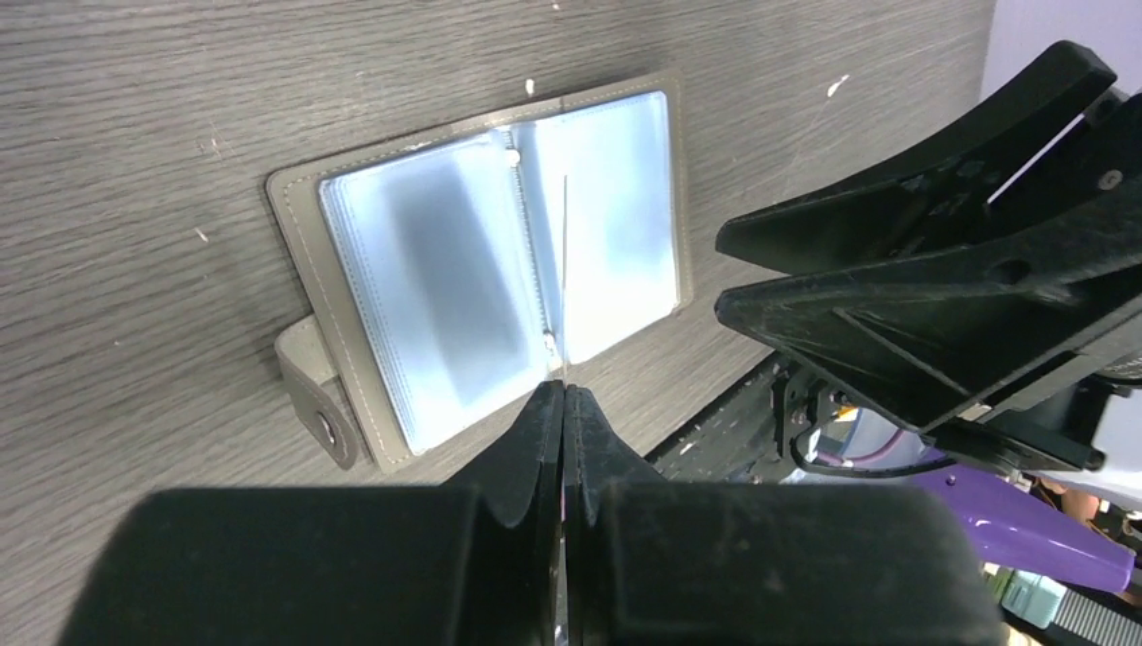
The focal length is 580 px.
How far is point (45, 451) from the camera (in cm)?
13.7
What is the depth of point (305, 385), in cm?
14.9
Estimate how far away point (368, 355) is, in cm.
18.0
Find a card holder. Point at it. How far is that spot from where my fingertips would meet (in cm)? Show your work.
Where the fingertips would meet: at (558, 396), depth ≈ 14.9 cm
Card holder: at (485, 241), depth ≈ 19.4 cm
Forward = object depth - fingertip depth = 19.4 - 14.9 = 4.5 cm
Right of the fingertips ≈ -2.5 cm
Down from the fingertips ≈ -4.6 cm
Total distance = √(forward² + right² + down²) = √(4.5² + (-2.5)² + (-4.6)²) = 6.9 cm
